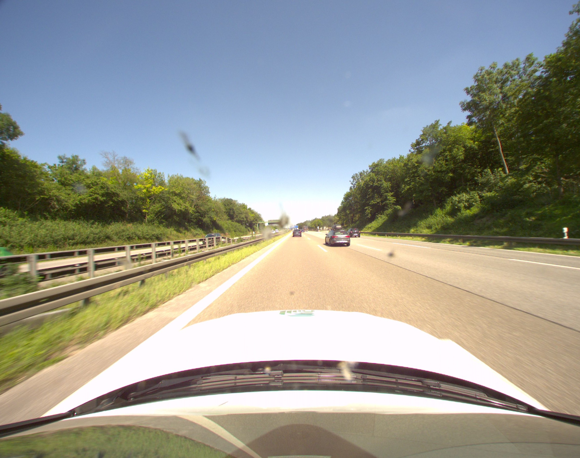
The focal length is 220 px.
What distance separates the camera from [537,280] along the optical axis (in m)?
5.88

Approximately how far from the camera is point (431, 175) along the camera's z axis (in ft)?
110

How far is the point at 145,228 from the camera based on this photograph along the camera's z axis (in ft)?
125

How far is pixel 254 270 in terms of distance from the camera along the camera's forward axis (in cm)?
801

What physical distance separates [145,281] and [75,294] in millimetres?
1647

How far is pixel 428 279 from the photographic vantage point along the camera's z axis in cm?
613

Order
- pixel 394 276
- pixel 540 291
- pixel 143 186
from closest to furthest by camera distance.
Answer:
pixel 540 291
pixel 394 276
pixel 143 186

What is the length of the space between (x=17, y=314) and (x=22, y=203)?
3643 cm

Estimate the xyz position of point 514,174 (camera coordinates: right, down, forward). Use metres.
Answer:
(20.95, -5.02, 20.64)

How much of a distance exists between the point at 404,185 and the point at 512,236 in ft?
61.6

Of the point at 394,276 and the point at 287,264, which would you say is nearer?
the point at 394,276

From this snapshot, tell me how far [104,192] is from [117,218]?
20.6 feet

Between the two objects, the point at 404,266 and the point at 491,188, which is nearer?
the point at 404,266

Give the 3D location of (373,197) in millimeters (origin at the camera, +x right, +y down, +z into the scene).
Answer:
(21474, -7967, 58531)

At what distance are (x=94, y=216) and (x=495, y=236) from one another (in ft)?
165

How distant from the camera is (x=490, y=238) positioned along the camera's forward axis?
1571 centimetres

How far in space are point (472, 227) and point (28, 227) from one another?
46394mm

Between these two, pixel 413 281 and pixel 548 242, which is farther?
pixel 548 242

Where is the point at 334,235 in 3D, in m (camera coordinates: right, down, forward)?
(3.23, 0.61, 17.16)

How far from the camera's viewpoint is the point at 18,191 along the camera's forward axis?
81.5ft

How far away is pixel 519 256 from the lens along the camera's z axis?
10187 millimetres

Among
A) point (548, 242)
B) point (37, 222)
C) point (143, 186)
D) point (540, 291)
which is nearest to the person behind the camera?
point (540, 291)

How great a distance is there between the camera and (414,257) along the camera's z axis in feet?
34.4
